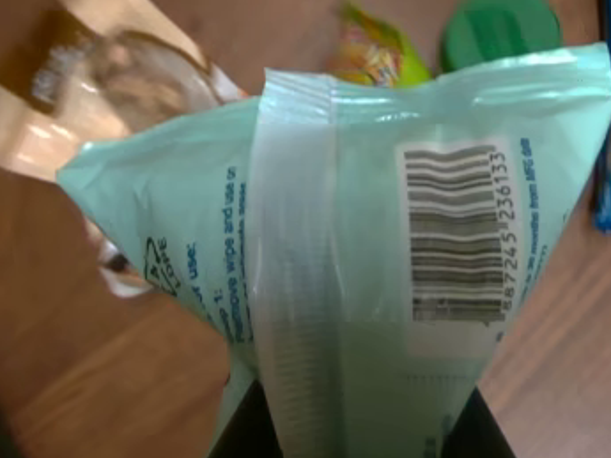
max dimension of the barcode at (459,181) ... 2 cm.
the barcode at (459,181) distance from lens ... 7 cm.
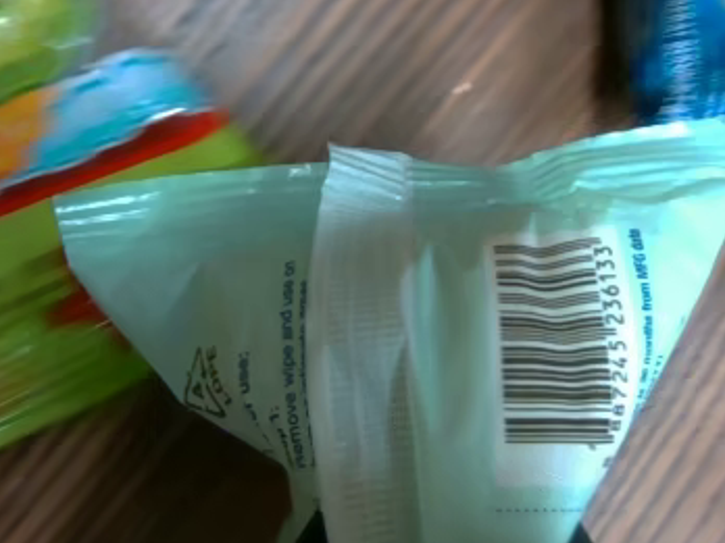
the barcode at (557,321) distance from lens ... 7 cm.
